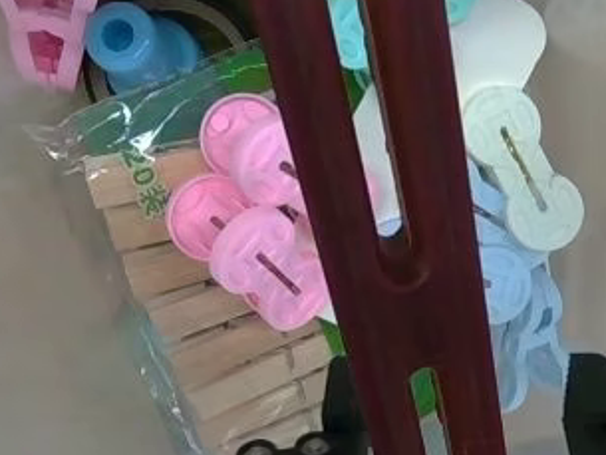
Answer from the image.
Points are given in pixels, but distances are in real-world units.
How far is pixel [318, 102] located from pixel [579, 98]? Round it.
They're about 20 cm apart.
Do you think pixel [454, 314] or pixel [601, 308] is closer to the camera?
The closer one is pixel [454, 314].
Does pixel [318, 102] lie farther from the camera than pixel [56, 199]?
nope
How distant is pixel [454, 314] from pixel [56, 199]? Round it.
It's about 19 cm.
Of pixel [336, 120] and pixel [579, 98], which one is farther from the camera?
Pixel [579, 98], by depth.
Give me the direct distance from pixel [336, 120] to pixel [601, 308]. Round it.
Estimated: 25 cm.
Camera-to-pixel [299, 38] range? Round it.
That's 9 cm.
